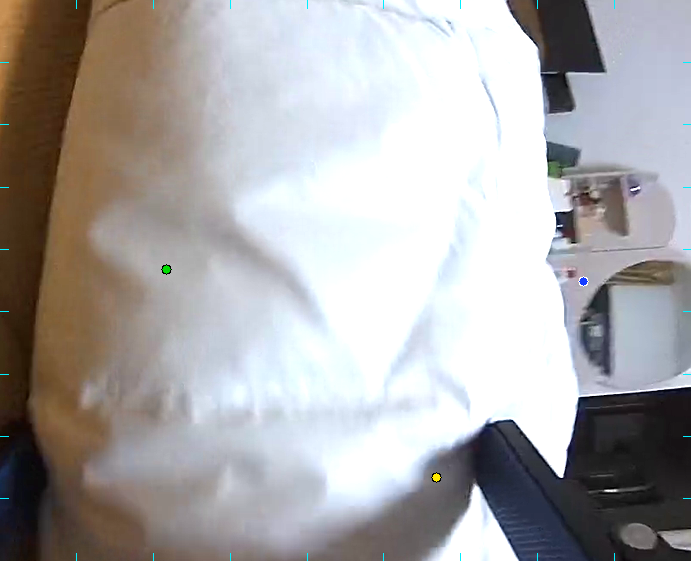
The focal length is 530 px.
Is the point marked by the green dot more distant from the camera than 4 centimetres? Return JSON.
{"result": true}
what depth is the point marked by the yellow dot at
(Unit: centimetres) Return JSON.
{"result_cm": 10.4}
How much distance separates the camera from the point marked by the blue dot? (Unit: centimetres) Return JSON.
{"result_cm": 164.7}
